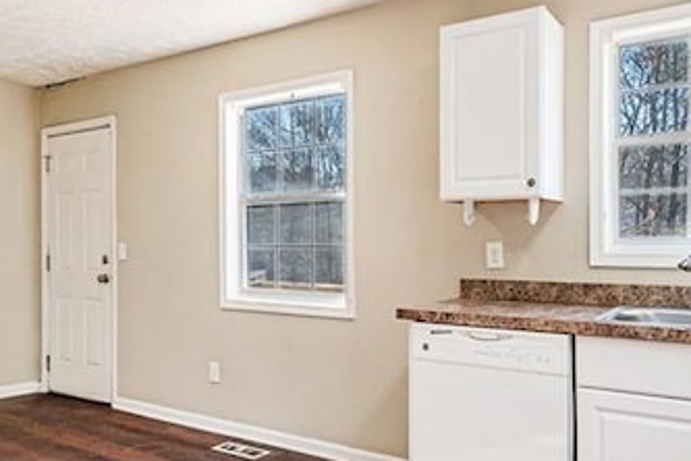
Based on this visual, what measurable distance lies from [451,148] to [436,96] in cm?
52

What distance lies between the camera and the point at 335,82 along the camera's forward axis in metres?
3.51

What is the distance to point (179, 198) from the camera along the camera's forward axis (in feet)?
13.9

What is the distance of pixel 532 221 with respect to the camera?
8.81ft

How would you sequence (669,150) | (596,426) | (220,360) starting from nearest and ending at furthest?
(596,426) → (669,150) → (220,360)

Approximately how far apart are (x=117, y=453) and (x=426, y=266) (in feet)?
6.67

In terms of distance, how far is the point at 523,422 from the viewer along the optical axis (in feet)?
7.17

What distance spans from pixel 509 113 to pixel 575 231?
1.97 ft

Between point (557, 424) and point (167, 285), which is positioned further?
point (167, 285)

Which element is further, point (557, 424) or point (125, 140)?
point (125, 140)

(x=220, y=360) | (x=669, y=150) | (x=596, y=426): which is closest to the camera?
(x=596, y=426)

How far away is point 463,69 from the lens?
2.66 meters

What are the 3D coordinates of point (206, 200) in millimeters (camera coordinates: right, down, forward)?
(-885, -188, 4092)

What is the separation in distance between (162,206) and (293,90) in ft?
4.26

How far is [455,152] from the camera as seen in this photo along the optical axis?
2692 mm

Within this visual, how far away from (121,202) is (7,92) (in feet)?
4.58

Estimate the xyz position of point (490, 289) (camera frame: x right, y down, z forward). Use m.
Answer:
(0.68, 0.28, 2.90)

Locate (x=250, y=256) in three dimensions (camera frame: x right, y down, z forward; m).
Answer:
(-0.60, 0.17, 4.01)

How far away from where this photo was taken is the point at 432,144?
3131mm

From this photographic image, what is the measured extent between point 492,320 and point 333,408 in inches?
58.7

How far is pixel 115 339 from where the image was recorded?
180 inches

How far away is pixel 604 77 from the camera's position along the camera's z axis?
8.74ft

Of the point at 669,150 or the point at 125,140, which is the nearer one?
the point at 669,150
